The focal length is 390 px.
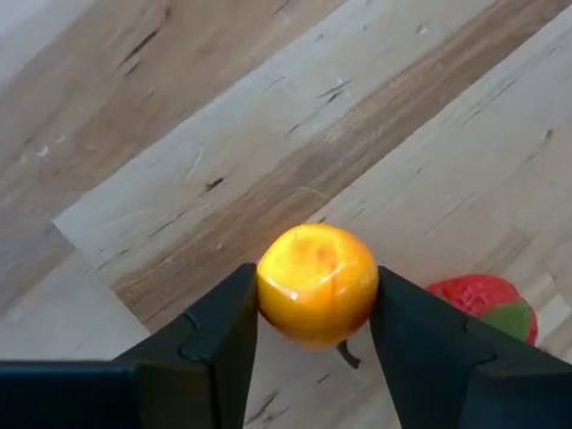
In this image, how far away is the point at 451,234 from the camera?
0.127 meters

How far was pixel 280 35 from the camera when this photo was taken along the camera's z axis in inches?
4.32

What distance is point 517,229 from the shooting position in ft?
0.435

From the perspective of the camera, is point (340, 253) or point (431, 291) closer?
point (340, 253)

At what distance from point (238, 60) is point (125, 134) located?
0.037 m

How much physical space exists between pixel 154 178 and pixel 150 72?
0.093ft

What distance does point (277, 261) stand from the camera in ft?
0.308

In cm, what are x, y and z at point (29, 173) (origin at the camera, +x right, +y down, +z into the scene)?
(-6.6, -1.1, 9.7)

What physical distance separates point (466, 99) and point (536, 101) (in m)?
0.027

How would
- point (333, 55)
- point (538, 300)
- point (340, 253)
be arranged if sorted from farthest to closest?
point (538, 300) > point (333, 55) > point (340, 253)

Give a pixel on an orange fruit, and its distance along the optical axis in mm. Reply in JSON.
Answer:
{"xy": [317, 284], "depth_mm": 88}

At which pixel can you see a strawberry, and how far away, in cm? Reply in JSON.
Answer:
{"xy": [483, 306], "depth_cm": 10.7}

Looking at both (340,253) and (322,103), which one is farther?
(322,103)

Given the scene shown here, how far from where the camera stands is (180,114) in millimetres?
105

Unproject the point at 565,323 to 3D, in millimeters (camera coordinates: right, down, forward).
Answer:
(100, 39, 140)

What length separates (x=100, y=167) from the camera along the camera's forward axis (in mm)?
101

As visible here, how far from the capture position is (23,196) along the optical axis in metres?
0.097

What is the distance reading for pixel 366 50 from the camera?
0.380ft

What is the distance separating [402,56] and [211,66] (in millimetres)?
58
